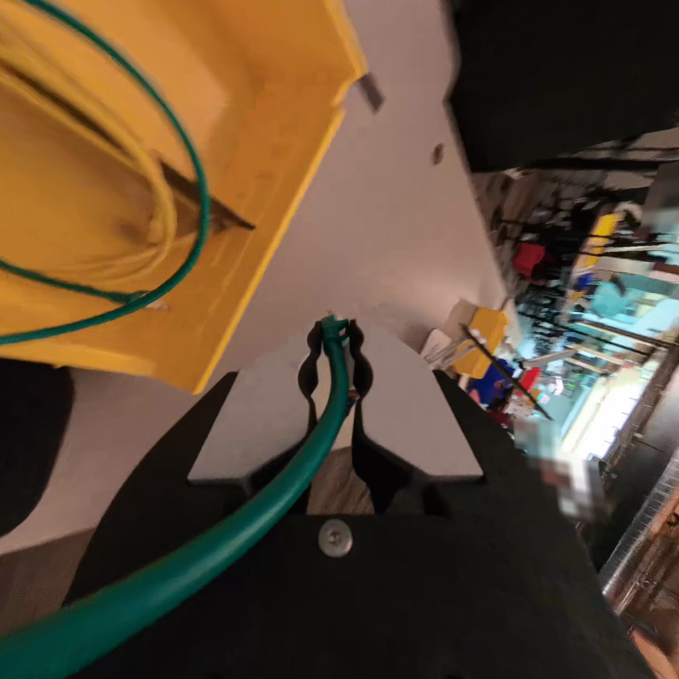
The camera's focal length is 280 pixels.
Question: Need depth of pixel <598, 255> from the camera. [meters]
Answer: 2.976

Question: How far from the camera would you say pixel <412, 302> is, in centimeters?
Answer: 72.4

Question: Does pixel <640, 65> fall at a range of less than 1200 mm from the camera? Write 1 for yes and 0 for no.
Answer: 1

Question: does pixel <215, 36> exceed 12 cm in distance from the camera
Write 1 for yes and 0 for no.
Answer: 1

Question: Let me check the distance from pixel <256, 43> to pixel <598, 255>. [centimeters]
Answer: 396.0

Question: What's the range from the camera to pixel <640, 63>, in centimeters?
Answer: 51.4

